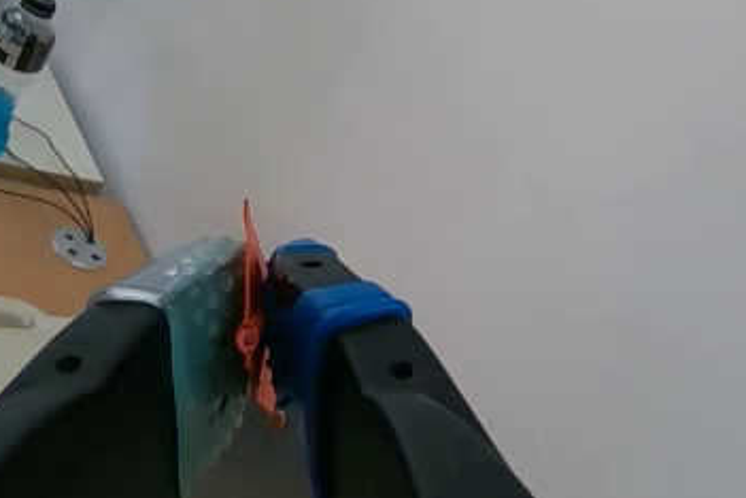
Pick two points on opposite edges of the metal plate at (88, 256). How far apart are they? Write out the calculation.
Physical size ≈ 7.2 cm
Opposite edges: (53, 234), (104, 266)
Apparent size = √((104 − 53)² + (266 − 234)²) = 60 px
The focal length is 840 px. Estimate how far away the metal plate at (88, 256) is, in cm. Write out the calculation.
Distance from the camera = focal length × physical size ÷ apparent size = 840 × 7.2 ÷ 60 = 100.8 cm
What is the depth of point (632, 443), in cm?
63.2
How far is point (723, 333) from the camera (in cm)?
59.5
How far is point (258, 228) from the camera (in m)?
0.96
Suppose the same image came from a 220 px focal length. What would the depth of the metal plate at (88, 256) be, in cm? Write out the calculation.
Distance from the camera = focal length × physical size ÷ apparent size = 220 × 7.2 ÷ 60 = 26.4 cm
